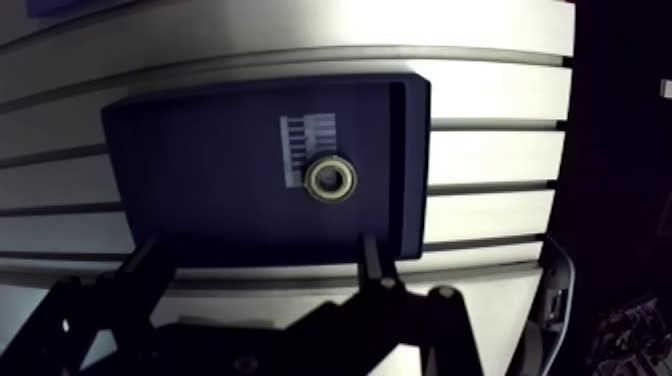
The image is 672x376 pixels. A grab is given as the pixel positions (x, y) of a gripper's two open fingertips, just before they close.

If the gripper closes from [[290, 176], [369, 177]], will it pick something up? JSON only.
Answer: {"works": true}

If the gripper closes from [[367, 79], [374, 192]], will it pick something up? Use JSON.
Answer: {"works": false, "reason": "misses"}

